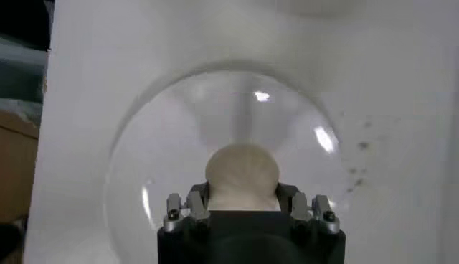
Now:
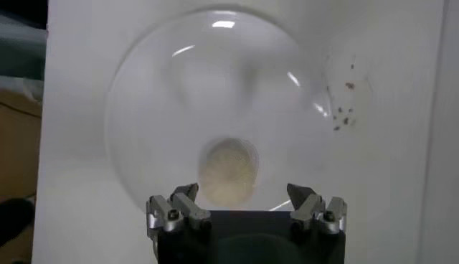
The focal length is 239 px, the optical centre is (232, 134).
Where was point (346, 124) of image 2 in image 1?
[359, 185]
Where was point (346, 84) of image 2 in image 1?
[360, 143]
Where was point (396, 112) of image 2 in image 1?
[411, 172]
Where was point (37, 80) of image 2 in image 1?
[32, 102]
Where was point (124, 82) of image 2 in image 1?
[127, 144]
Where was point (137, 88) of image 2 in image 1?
[141, 150]
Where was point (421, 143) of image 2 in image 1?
[435, 204]
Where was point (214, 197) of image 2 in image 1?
hidden
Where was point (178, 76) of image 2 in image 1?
[186, 136]
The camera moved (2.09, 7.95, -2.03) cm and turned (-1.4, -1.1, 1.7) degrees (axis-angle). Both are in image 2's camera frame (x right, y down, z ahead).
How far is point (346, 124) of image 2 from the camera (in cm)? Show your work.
Same point in image 1: (359, 185)
Lens distortion: small
Without the rotation = (359, 185) rotated by (1.4, 1.1, -1.7) degrees = (366, 176)
Disparity in y = 176 - 124 = 52 px
Pixels from centre = 176 - 134 = 42 px
Depth = (focal length * move down - pixels from centre * move ahead) / disparity = (239 * 7.95 - 42 * (-2.03)) / 52 = (1900.05 - (-85.26)) / 52 = 1985.31 / 52 = 38.2 cm
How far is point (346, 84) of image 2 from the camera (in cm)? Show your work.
Same point in image 1: (360, 143)
Lens distortion: small
Without the rotation = (360, 143) rotated by (1.4, 1.1, -1.7) degrees = (366, 133)
Disparity in y = 133 - 84 = 49 px
Pixels from centre = 133 - 134 = -1 px
Depth = (focal length * move down - pixels from centre * move ahead) / disparity = (239 * 7.95 - (-1) * (-2.03)) / 49 = (1900.05 - 2.03) / 49 = 1898.02 / 49 = 38.7 cm
